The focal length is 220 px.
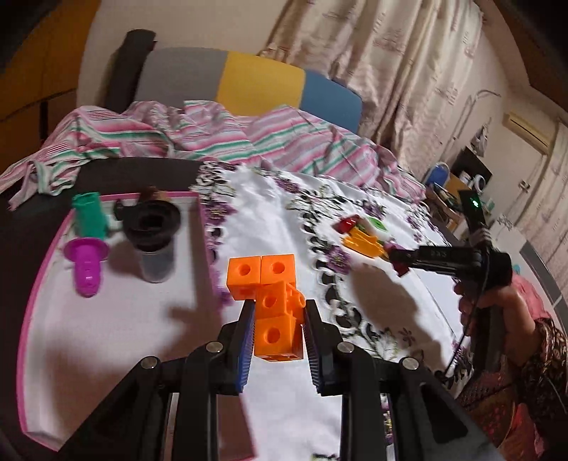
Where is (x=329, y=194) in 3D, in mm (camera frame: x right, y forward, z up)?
(114, 477, 121)

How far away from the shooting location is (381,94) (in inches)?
38.87

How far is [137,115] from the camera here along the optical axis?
623mm

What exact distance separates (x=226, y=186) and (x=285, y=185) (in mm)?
130

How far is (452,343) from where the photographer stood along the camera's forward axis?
0.242m

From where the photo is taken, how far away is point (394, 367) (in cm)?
6.4

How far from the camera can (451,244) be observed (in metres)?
0.621

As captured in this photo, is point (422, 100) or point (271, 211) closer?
point (271, 211)

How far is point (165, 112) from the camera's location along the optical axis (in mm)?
668

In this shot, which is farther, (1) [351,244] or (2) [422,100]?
(2) [422,100]

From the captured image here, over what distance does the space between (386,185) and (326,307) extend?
0.638 metres

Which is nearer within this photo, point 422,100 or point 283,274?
point 283,274

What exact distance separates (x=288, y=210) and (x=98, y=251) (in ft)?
0.966

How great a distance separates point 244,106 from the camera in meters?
0.791

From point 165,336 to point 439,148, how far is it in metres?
2.204

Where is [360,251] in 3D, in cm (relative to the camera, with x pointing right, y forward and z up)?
(13.4, 34.3, -0.6)

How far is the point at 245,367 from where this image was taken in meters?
0.072

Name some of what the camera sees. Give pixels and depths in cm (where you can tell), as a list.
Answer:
- pink-rimmed tray (36, 284)
- black cup (153, 234): 15.4 cm
- magenta peg (87, 264)
